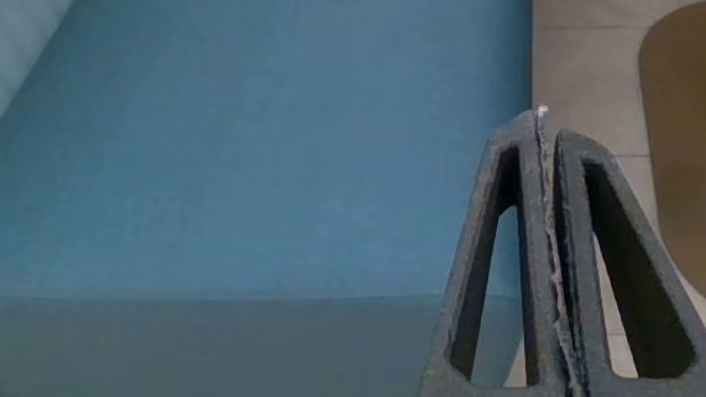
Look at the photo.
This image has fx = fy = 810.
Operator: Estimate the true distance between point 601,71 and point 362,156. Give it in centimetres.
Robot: 88.4 cm
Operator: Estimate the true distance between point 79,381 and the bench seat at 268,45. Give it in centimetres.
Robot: 34.8 cm
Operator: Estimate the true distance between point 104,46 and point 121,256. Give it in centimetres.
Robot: 28.7 cm
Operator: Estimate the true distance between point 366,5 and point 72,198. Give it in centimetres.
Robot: 33.6 cm
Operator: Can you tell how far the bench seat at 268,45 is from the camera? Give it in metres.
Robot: 0.803 m
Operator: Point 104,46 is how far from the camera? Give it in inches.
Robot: 33.1 in
